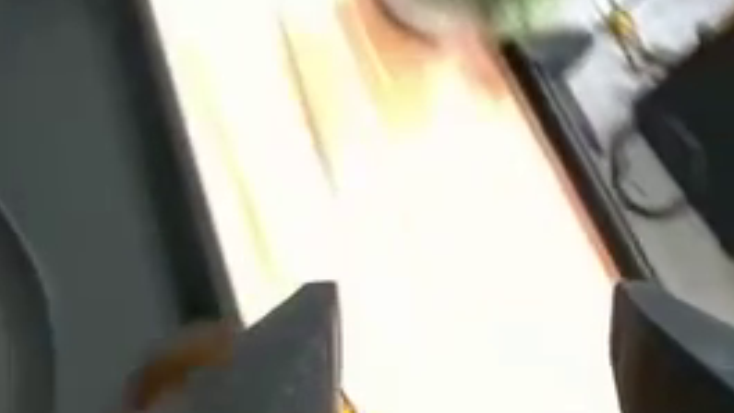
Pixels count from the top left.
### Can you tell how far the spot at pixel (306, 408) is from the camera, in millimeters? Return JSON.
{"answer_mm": 82}

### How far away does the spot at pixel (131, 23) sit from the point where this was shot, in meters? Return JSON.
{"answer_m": 0.529}

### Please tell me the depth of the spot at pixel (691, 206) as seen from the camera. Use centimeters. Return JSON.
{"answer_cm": 269.9}

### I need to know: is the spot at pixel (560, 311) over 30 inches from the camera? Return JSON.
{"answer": false}

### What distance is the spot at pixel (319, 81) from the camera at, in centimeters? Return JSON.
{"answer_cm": 61.7}

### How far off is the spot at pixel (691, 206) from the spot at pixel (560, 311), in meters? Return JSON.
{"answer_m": 2.254}

